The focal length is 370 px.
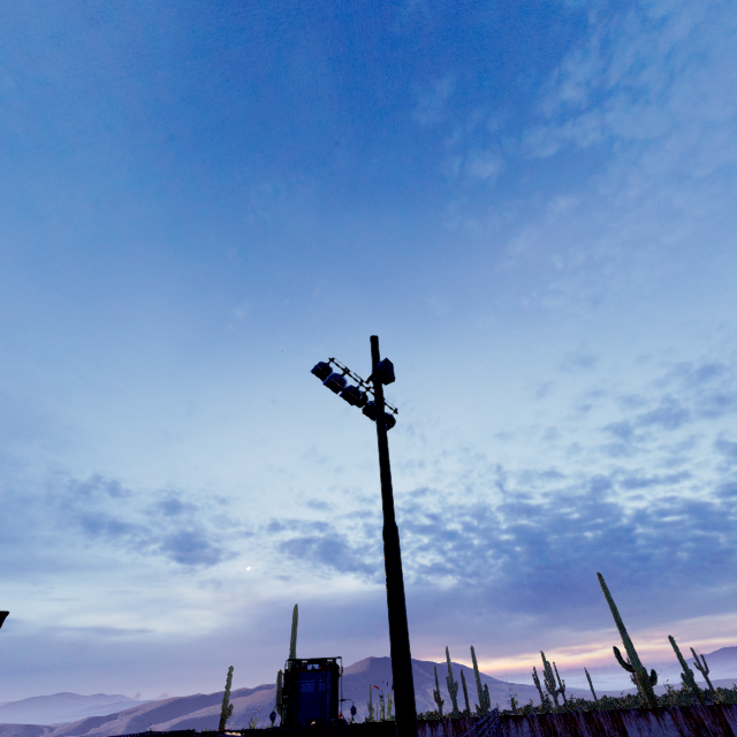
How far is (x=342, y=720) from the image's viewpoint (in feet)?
37.5

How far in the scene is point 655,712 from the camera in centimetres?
1628

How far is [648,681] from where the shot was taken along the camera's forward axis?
2475 centimetres

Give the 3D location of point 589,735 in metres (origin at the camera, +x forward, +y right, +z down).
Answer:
(16.41, 9.82, 16.33)

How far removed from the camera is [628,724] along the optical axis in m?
16.3

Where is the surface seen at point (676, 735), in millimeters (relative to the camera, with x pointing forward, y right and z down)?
(15711, 13133, 15637)

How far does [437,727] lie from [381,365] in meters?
19.4

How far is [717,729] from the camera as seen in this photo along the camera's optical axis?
15500mm

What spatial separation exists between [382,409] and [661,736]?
2016 centimetres

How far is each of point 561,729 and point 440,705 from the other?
226ft

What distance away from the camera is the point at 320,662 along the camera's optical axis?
1278cm

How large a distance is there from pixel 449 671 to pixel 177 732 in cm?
6795

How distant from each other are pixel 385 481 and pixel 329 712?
11283mm

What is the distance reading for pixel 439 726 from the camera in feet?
59.0

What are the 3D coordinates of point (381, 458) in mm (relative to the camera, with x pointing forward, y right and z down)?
(8547, 307, 2097)

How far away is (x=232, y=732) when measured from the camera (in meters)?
19.1

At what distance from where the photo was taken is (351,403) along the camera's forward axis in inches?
394
